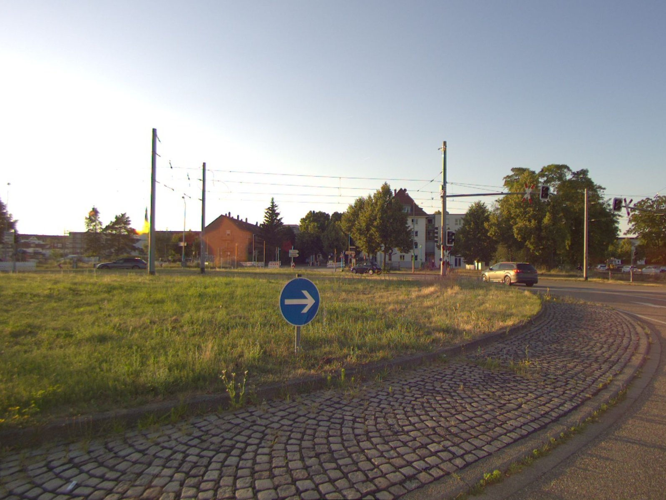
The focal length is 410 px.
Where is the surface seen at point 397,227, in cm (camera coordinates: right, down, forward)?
(889, -302, 5620)

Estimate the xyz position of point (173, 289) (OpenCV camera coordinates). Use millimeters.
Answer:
(-4499, 1065, 11739)

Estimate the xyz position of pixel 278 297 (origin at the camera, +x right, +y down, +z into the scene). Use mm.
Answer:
(-676, 564, 5114)

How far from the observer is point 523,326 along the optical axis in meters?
8.09

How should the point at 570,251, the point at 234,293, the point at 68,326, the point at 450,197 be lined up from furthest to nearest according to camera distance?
the point at 570,251, the point at 450,197, the point at 234,293, the point at 68,326

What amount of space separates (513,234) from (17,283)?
151ft

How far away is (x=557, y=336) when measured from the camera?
7126 mm

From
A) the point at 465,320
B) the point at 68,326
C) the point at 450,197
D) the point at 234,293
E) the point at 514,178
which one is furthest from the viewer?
the point at 514,178

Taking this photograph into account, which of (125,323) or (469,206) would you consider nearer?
(125,323)

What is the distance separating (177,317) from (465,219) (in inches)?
2243

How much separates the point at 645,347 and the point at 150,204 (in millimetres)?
24564

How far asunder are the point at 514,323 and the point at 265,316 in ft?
15.6

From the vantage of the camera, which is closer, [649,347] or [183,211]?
[649,347]

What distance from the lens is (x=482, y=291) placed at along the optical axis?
1467cm

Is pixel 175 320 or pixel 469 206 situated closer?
pixel 175 320

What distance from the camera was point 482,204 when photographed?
59969 millimetres

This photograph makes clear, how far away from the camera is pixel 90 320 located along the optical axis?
6870mm

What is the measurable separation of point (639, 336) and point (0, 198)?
75.3 m

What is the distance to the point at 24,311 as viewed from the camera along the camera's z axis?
7.90m

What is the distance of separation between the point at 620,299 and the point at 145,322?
1636 centimetres

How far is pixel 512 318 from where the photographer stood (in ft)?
26.2

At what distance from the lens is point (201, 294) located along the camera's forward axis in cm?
1036

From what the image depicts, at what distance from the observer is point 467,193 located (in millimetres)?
26580
